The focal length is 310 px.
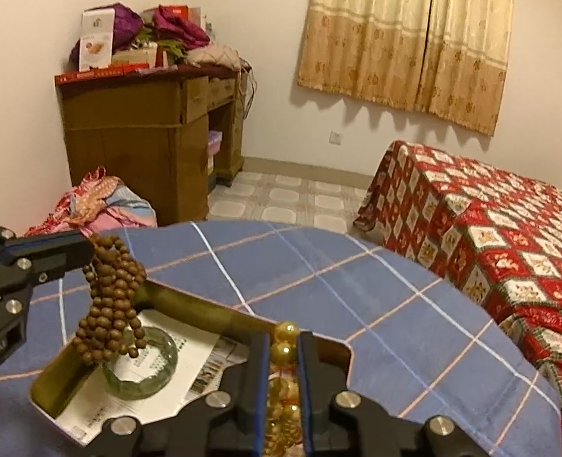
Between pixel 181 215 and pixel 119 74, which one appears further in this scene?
pixel 181 215

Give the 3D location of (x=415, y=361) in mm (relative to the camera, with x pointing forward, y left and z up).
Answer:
(254, -130, -124)

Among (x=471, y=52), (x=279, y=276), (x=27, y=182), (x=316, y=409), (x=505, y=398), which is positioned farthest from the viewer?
(x=471, y=52)

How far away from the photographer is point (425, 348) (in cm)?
26.7

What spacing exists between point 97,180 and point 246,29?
1.507m

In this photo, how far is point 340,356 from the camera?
0.217 meters

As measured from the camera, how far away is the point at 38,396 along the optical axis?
139mm

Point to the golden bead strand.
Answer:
(282,402)

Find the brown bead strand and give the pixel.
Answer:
(110, 302)

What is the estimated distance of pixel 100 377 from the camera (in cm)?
19.8

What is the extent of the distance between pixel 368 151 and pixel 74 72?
1943mm

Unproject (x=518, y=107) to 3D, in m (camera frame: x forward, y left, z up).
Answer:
(1.736, -1.842, 1.012)

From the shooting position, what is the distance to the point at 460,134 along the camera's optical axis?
1.976 meters

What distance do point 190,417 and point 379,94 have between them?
218.3 centimetres

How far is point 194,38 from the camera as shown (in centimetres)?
128.0

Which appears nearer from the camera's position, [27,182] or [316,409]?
[316,409]

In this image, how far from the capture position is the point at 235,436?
62mm

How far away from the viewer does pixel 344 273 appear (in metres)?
0.356

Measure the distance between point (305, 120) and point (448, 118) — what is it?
1039 mm

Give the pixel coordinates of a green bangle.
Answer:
[139, 364]
